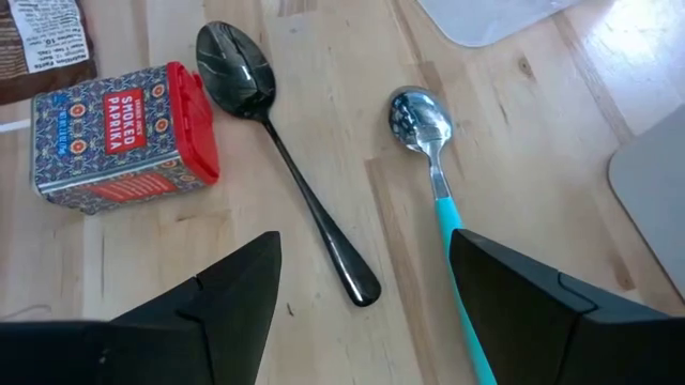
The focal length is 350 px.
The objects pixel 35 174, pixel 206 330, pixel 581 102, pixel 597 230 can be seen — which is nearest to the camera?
pixel 206 330

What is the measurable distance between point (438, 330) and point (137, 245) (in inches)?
7.15

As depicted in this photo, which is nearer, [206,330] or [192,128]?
[206,330]

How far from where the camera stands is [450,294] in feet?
0.642

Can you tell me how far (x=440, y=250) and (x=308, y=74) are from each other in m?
0.147

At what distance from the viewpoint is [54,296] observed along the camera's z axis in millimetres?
199

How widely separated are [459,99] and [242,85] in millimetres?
144

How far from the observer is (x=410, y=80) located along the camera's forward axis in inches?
9.48

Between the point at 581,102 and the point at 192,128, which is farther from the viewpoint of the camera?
the point at 581,102

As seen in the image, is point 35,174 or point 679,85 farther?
point 679,85

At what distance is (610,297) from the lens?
0.064 meters

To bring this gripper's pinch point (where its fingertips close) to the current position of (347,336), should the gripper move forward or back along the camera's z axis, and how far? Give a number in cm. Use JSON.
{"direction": "forward", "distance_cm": 8.1}

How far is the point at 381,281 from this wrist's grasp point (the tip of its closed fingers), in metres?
0.097

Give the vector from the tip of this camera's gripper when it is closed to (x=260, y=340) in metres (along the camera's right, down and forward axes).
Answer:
(-0.031, 0.019, -0.022)

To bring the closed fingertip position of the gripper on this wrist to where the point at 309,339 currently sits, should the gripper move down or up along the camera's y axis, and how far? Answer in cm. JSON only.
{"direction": "down", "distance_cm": 6.3}

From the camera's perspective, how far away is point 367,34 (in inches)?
10.00

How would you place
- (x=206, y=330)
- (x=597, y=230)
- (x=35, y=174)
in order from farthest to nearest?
1. (x=597, y=230)
2. (x=35, y=174)
3. (x=206, y=330)

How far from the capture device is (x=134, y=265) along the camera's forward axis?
204mm

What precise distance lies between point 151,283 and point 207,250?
3.6 cm

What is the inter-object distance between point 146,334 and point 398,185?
18.4cm

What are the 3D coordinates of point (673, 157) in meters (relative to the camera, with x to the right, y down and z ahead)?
(0.162, -0.016, 0.168)

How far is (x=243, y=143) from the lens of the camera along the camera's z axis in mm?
228

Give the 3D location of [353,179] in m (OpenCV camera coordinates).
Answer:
(0.008, -0.007, 0.219)

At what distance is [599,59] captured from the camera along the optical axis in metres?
0.243

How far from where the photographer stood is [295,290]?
0.650 ft

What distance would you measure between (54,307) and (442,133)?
9.89 inches

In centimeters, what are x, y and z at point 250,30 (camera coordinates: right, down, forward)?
(-6.6, -11.9, 25.7)
